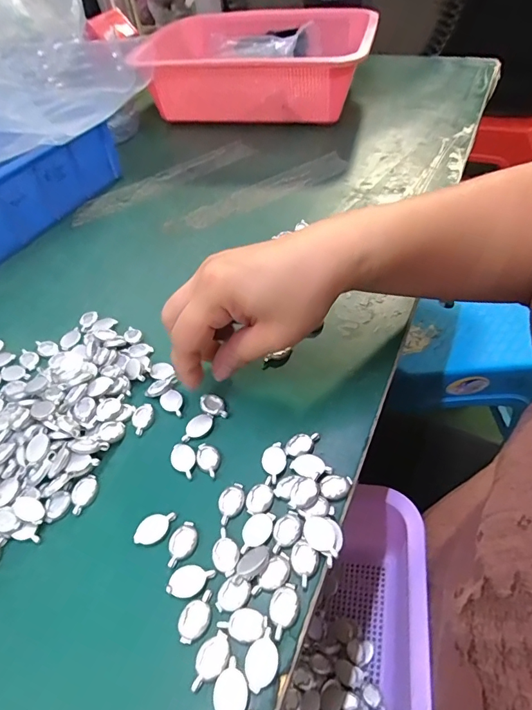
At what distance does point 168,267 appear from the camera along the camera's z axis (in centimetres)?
39.5

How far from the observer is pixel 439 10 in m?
0.733

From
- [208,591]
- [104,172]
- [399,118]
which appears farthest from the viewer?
[399,118]

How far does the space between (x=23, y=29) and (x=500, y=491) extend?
0.710 meters

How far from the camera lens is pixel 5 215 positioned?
1.334 feet

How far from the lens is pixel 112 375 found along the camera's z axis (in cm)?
29.9

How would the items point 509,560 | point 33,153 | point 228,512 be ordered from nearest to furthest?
1. point 509,560
2. point 228,512
3. point 33,153

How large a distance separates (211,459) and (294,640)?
4.01 inches

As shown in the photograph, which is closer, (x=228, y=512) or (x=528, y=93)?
(x=228, y=512)

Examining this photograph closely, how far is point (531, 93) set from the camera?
1227 mm

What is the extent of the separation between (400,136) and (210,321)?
416mm

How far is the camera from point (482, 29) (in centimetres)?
105.4

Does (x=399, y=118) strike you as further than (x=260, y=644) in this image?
Yes

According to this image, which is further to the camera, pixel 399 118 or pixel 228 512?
pixel 399 118

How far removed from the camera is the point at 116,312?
35.5cm

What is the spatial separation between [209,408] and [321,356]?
89 millimetres

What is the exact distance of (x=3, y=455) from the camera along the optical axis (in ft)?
0.849

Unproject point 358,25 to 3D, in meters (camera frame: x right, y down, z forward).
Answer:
(0.120, -0.425, 0.579)

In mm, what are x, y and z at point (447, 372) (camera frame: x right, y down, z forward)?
(255, 25, 617)

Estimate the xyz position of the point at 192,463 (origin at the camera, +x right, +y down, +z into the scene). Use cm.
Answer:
(-4.4, 6.4, 25.6)

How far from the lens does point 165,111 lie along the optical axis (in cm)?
58.1

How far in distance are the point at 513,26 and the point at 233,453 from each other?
49.74 inches

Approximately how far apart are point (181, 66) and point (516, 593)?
598 millimetres
